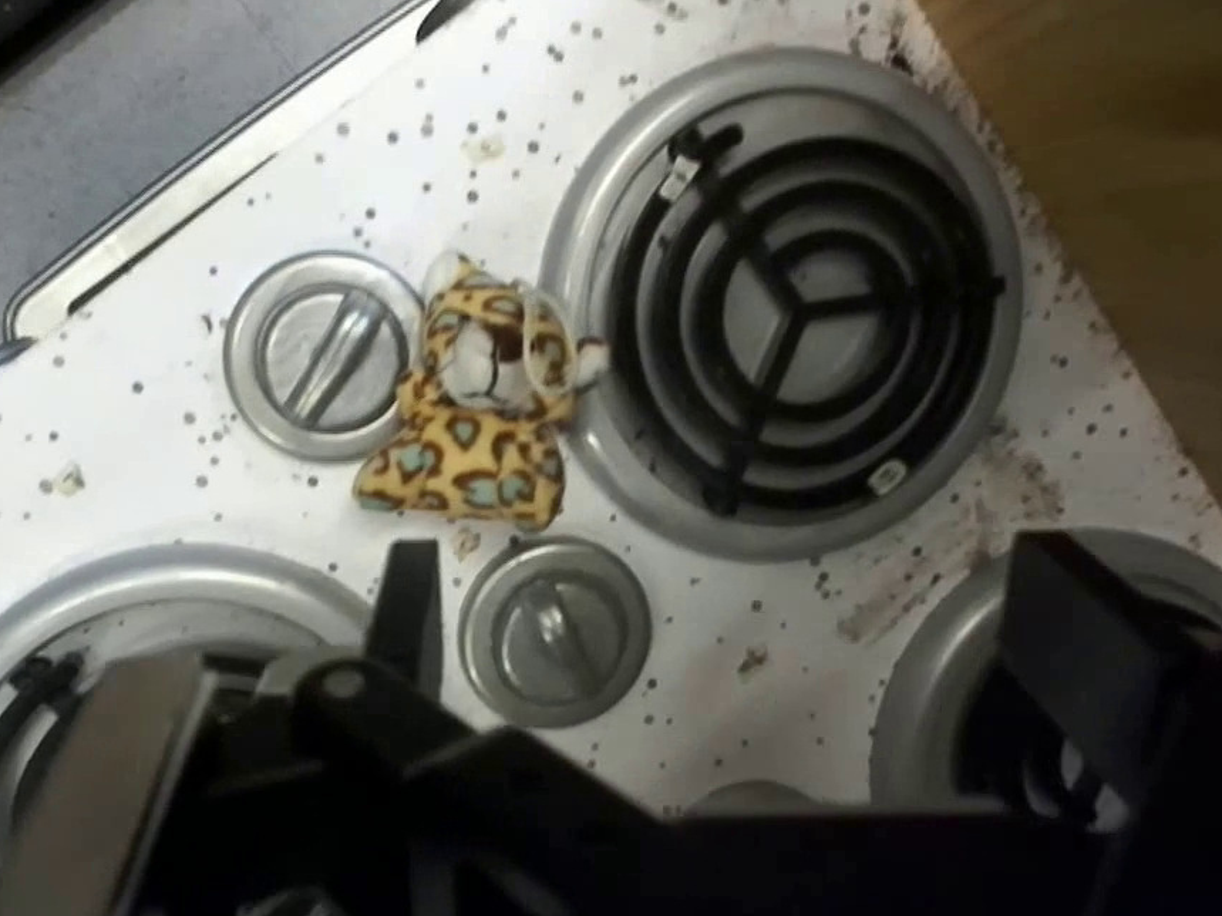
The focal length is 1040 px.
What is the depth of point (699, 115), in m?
0.26
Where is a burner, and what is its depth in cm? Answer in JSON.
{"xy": [785, 243], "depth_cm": 27.0}
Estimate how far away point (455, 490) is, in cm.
25.3
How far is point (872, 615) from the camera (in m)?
0.30
